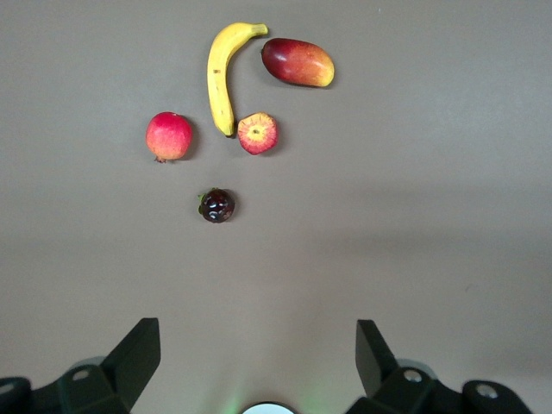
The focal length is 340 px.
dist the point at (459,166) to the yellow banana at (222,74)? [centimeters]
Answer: 44.4 centimeters.
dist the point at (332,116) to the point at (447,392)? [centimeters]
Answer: 53.4 centimeters.
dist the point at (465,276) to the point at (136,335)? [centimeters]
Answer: 65.5 centimeters.
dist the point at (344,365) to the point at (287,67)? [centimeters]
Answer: 57.6 centimeters.
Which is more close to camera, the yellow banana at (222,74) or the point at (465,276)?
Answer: The yellow banana at (222,74).
